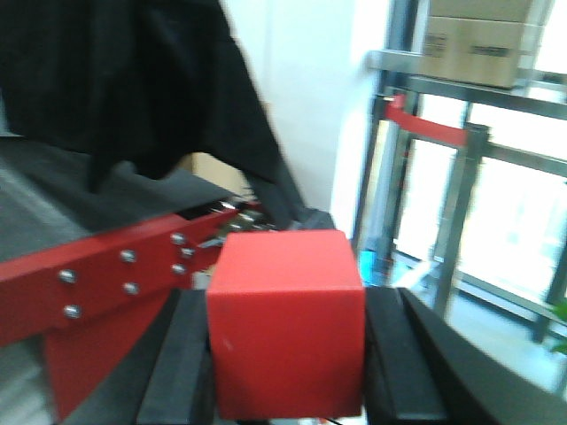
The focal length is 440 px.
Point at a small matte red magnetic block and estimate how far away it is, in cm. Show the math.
Position in the image: (288, 323)
Edges: (208, 326), (365, 323)
Size in the image = √((365 − 208)² + (326 − 323)²) = 157 px
Physical size ≈ 3.2 cm
Distance from the camera = focal length × physical size / size in the image = 440 × 3.2 / 157 = 9.0 cm
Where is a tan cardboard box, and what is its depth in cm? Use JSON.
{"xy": [478, 40], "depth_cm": 104.4}
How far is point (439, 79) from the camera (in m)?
1.135
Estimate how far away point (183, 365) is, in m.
0.085
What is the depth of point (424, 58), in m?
1.128
